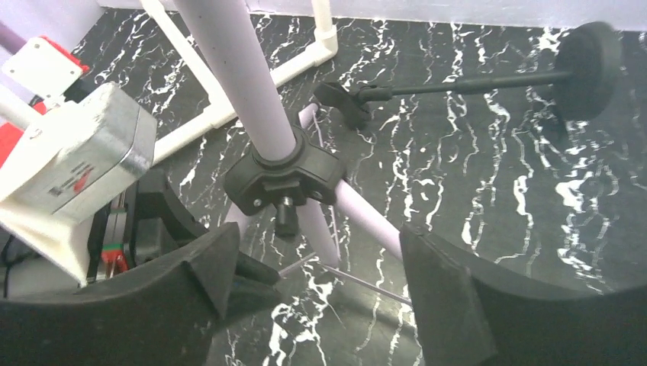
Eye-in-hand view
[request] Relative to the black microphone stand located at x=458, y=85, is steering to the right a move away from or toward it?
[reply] toward
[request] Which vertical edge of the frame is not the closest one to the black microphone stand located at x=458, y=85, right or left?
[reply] left
